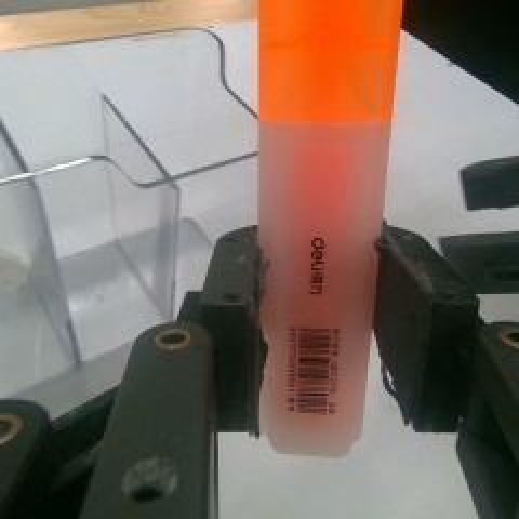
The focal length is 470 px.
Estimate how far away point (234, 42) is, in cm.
40.4
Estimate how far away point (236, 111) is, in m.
0.179
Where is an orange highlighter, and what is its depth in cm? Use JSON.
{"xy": [327, 40], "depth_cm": 8.0}
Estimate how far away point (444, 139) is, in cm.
35.9
